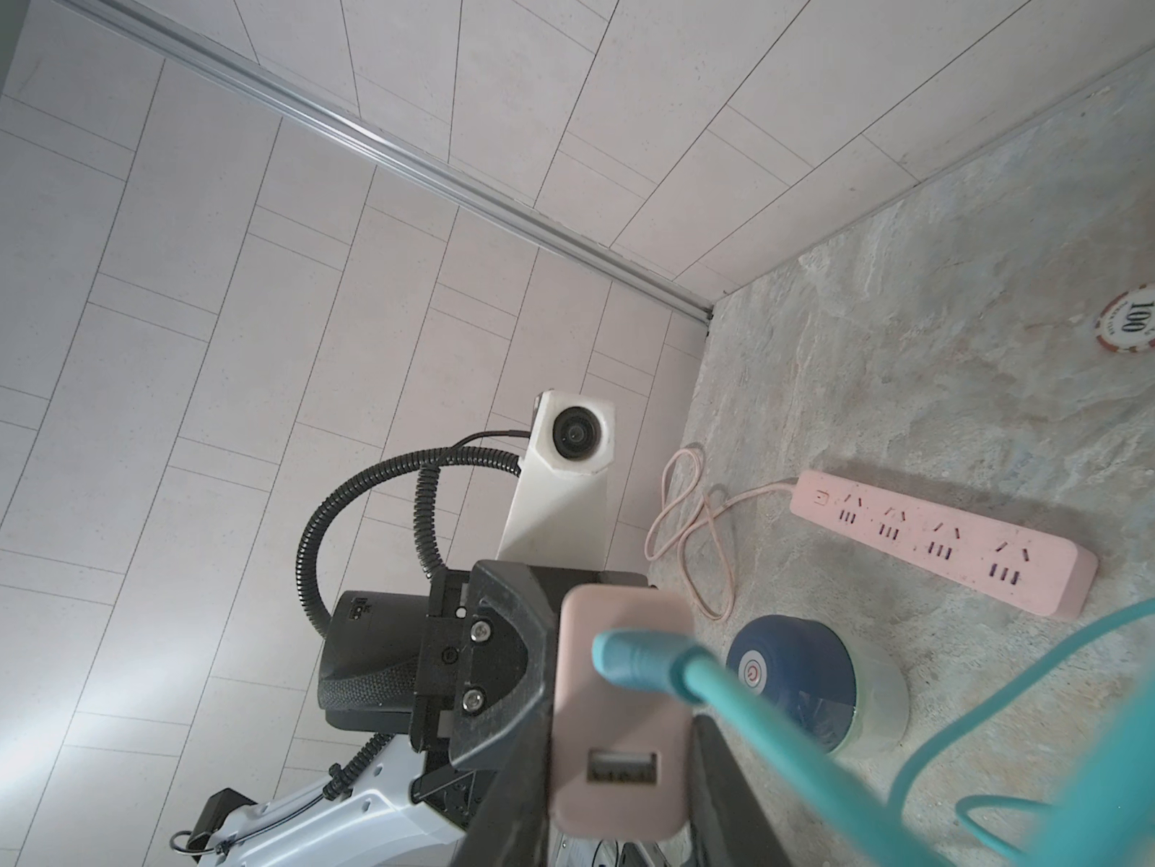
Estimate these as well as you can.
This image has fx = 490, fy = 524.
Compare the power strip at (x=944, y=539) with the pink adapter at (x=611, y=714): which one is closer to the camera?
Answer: The pink adapter is nearer.
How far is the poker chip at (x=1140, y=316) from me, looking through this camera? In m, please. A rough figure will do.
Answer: That's 0.30 m.
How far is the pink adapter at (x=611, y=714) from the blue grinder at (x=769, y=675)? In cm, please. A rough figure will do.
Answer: Somewhere around 29 cm.
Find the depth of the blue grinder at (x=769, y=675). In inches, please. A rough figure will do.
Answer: 13 in from the camera.
